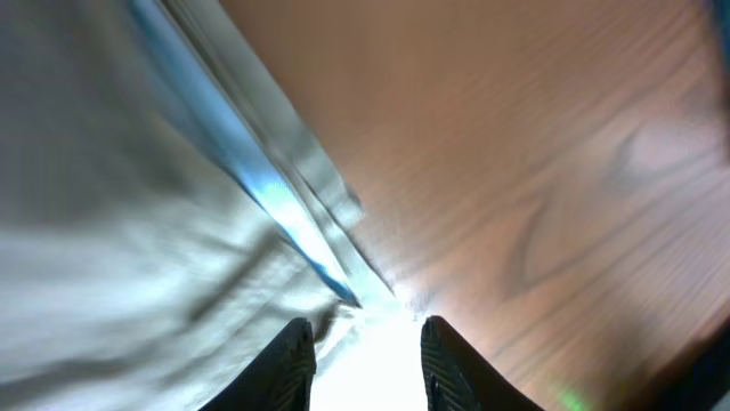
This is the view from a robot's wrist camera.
### Looking at the image, how far left or right of the fingertips is the cloth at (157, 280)? (Unit: cm) Digits only. Positive means right.
-8.6

### I need the approach-axis distance from the fingertips to the cloth. (Unit: cm) Digits only.
5.2

